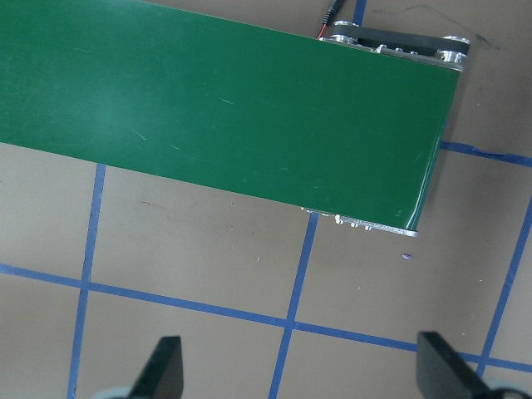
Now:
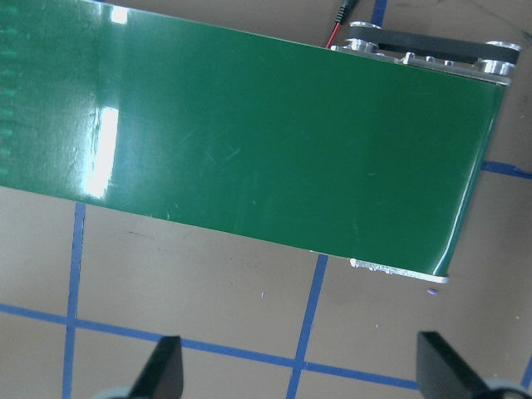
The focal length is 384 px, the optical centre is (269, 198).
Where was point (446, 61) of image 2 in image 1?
[412, 52]
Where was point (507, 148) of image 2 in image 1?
[466, 131]
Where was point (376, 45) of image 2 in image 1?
[355, 40]
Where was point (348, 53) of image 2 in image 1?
[332, 43]
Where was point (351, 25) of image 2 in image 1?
[335, 24]
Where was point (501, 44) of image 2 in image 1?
[455, 38]
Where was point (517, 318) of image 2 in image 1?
[480, 281]
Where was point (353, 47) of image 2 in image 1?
[337, 40]
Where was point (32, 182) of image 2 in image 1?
[65, 146]
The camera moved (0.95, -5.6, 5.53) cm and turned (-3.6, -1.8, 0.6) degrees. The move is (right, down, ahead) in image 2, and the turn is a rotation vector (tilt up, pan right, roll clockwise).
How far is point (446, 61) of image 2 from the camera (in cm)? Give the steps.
Same point in image 1: (412, 52)
Lens distortion: small
Corrected for the turn = (412, 52) rotated by (3.6, 1.8, -0.6) degrees = (428, 20)
Parallax in y = 20 - 61 = -41 px
Pixels from centre = 20 - 198 = -178 px
Depth = (focal length · move down - pixels from centre · move ahead) / parallax = (384 · (-5.6) - (-178) · 5.53) / (-41) = (-2150.4 - (-984.34)) / (-41) = -1166.06 / (-41) = 28.4 cm
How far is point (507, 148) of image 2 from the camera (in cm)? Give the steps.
Same point in image 1: (466, 131)
Lens distortion: small
Corrected for the turn = (466, 131) rotated by (3.6, 1.8, -0.6) degrees = (483, 102)
Parallax in y = 102 - 148 = -46 px
Pixels from centre = 102 - 198 = -96 px
Depth = (focal length · move down - pixels from centre · move ahead) / parallax = (384 · (-5.6) - (-96) · 5.53) / (-46) = (-2150.4 - (-530.88)) / (-46) = -1619.52 / (-46) = 35.2 cm
